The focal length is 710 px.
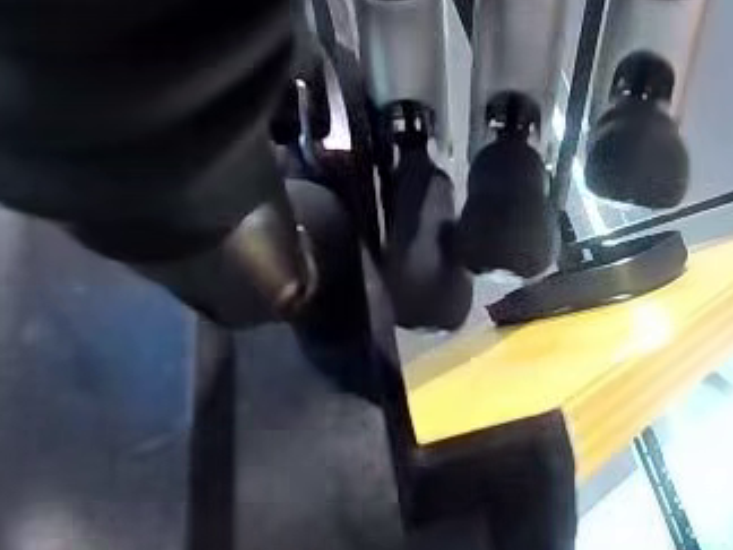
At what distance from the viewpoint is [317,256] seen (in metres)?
0.119

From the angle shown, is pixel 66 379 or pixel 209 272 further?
pixel 66 379

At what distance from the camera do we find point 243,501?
0.115 m

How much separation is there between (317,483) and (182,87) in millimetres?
72

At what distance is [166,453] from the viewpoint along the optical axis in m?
0.122

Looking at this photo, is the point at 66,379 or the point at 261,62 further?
the point at 66,379

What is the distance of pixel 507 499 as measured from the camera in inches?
4.25

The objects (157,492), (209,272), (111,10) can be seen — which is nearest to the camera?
(111,10)

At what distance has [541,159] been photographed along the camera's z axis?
13.3 cm

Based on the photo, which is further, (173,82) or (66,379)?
(66,379)

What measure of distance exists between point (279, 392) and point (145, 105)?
6.9 cm

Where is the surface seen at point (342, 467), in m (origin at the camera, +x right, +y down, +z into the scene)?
(-0.004, 0.031, 0.116)

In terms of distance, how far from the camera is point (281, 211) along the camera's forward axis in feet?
0.298

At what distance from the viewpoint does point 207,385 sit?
0.125 metres

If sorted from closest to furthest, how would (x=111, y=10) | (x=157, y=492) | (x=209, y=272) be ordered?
(x=111, y=10)
(x=209, y=272)
(x=157, y=492)

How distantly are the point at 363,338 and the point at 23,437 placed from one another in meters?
0.072

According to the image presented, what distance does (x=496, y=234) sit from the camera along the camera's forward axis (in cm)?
12.3

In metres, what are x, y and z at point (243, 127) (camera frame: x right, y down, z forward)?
(-0.012, -0.015, 0.072)

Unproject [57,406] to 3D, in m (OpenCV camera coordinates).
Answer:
(-0.059, 0.026, 0.146)

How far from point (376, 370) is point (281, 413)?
17 millimetres

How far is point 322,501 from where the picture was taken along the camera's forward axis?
0.373 feet

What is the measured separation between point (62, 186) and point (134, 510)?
6.9 cm
